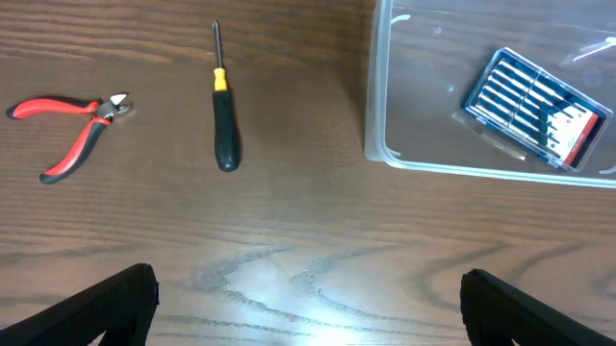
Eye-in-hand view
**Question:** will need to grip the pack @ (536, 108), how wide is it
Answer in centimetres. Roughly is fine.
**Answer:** approx. 8cm

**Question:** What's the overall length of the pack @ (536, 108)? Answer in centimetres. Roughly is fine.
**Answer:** approx. 14cm

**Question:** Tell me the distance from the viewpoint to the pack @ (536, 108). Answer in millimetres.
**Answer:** approx. 324mm

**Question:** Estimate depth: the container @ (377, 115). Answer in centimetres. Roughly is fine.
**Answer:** approx. 32cm

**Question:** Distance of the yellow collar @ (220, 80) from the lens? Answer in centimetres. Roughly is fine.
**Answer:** approx. 31cm

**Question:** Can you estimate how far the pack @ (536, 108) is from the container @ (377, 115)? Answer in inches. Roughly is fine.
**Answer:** approx. 7in

